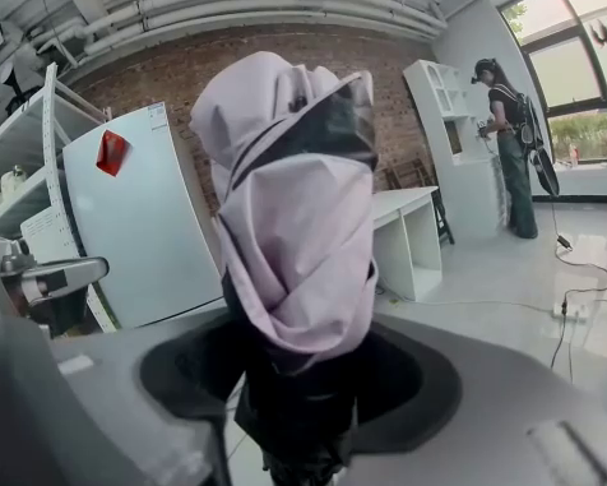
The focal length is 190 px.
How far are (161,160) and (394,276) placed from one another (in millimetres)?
1552

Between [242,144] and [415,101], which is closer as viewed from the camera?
[242,144]

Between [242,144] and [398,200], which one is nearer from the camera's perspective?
[242,144]

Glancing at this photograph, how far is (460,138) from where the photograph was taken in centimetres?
183.7

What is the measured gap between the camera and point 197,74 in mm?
994

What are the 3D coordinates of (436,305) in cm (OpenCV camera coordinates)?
(90.5, 44.9, 116.7)

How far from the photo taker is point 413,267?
4.745 feet

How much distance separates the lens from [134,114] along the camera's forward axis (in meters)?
0.498

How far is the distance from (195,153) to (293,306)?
144.3 cm

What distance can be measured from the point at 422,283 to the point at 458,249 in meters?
0.719

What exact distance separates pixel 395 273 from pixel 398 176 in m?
0.952

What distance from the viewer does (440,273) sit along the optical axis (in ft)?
4.367

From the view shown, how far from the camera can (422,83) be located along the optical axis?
137.8cm

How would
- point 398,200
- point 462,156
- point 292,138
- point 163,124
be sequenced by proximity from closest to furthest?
1. point 292,138
2. point 163,124
3. point 398,200
4. point 462,156

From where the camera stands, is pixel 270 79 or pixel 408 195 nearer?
pixel 270 79

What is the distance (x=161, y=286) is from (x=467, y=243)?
238.0cm

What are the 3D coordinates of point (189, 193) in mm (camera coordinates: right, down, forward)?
(-453, -188, 675)

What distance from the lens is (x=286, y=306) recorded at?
59mm

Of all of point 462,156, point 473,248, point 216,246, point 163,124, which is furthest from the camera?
point 462,156

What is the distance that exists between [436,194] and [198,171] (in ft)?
7.113

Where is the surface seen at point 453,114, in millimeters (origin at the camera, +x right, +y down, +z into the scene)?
(1629, -1315, 1472)

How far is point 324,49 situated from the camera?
124.6cm

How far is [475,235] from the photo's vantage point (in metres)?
1.608
